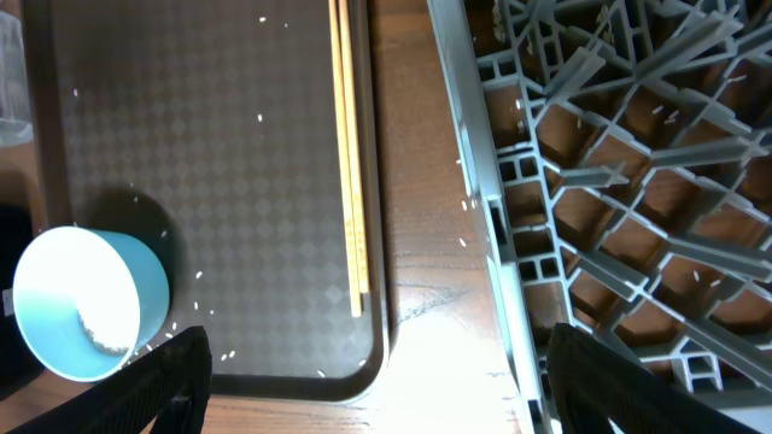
### how far till the fingertips are even with the dark brown serving tray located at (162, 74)
[cm] Leave out the unit.
26.4

### Up or down, going by the wrist camera, to point the end effector at the dark brown serving tray?
up

### Is the dark brown serving tray right of the gripper or left of it?
left

